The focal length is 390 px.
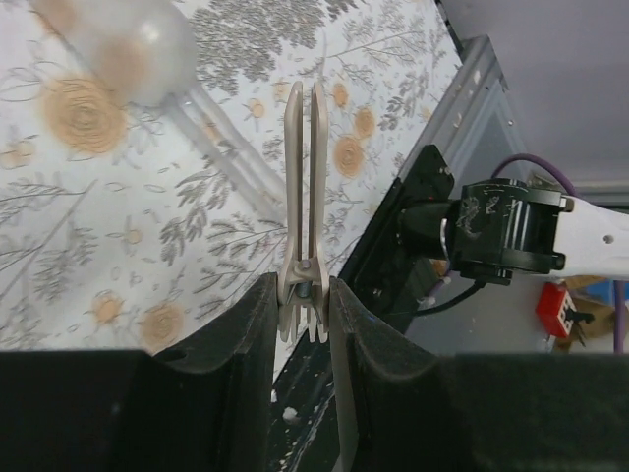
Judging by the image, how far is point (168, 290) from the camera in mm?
266

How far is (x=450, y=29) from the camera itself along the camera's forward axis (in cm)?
47.1

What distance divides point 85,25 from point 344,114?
0.214 meters

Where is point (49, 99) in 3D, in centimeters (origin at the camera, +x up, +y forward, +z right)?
(7.9, 21.6, -14.6)

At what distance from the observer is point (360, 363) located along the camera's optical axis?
0.070 m

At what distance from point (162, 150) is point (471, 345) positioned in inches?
19.12

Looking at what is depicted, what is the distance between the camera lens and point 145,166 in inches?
9.90

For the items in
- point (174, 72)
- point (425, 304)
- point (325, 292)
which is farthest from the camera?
point (425, 304)

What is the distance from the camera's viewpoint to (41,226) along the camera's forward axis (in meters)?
0.218

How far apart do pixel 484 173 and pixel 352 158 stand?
0.260m

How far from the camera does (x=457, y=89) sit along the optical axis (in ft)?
1.564

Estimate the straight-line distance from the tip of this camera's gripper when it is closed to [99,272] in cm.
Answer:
15.5

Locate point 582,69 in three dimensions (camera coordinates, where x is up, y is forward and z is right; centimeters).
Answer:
(21.3, 47.6, 34.5)

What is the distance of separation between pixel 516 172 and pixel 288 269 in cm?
57.5

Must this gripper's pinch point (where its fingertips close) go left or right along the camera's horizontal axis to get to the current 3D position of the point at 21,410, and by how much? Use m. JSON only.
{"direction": "left", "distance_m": 0.021}

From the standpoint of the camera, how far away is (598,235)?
296 mm

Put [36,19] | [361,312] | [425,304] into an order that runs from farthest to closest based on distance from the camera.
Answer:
1. [425,304]
2. [36,19]
3. [361,312]

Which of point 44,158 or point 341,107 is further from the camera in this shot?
point 341,107

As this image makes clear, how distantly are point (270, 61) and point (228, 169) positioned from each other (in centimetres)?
9.5

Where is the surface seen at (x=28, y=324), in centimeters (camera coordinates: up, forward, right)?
(-4.9, 21.7, -15.9)

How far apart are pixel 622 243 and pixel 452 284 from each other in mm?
220

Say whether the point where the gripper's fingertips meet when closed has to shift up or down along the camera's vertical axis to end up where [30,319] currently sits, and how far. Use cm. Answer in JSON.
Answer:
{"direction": "down", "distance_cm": 2.7}

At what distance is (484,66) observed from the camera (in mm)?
512

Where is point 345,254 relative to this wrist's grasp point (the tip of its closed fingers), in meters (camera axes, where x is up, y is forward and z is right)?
(0.004, 0.223, 0.039)

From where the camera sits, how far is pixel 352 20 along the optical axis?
1.173 feet

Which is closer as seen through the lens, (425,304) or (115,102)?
(115,102)

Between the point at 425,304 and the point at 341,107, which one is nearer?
the point at 341,107
